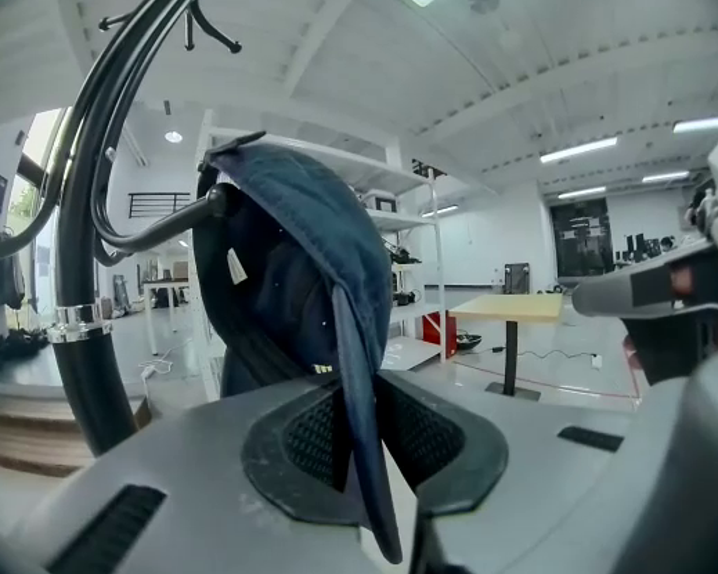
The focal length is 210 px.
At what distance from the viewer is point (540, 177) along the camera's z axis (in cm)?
338.1

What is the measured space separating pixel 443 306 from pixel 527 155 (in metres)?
3.39

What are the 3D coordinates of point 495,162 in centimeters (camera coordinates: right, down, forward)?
(257.1, -230.2, 307.3)

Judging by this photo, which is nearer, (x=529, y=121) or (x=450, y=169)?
(x=529, y=121)

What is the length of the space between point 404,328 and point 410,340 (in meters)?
0.19

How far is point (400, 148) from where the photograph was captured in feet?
7.27

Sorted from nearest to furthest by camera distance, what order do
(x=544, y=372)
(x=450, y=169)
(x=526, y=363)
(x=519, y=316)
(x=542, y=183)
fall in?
(x=519, y=316), (x=544, y=372), (x=526, y=363), (x=450, y=169), (x=542, y=183)

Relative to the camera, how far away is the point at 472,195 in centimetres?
471.7

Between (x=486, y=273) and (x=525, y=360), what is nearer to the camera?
(x=525, y=360)

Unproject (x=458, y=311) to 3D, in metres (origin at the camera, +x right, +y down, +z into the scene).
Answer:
(0.588, 0.154, 1.163)

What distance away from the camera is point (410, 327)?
233.9 centimetres

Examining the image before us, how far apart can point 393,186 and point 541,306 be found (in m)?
1.62

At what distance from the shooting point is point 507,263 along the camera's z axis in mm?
4368

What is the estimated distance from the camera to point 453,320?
2028 mm

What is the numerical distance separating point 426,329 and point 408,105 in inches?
101.13

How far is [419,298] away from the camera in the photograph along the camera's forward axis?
221.0cm

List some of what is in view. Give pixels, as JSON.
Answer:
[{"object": "stand", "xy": [85, 266]}, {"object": "brim", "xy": [357, 376]}]

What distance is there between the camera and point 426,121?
212.8 cm
